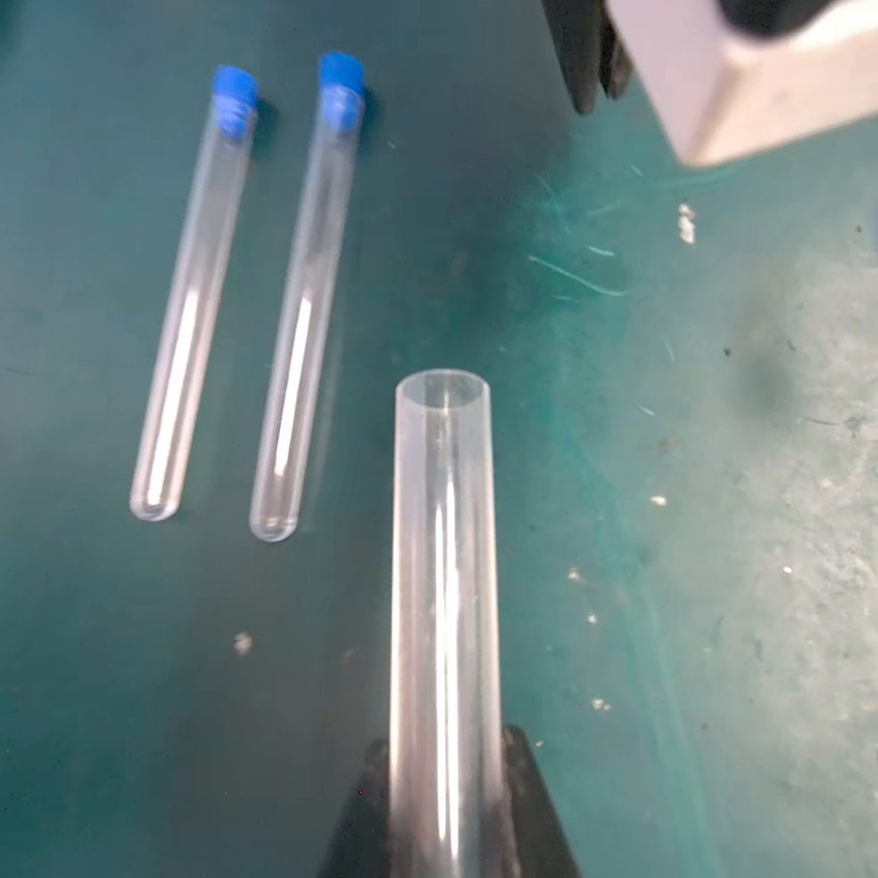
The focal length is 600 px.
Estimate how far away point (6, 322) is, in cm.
24.5
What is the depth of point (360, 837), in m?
0.07
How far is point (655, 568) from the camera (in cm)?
16.4
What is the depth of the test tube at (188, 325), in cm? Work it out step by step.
True size ≈ 15.6 cm
Opposite edges: (149, 521), (240, 69)
Size in the image = √((240 - 149)² + (521 - 69)²) = 461 px
Distance = focal length × true size / size in the image = 600 × 15.6 / 461 = 20.3 cm
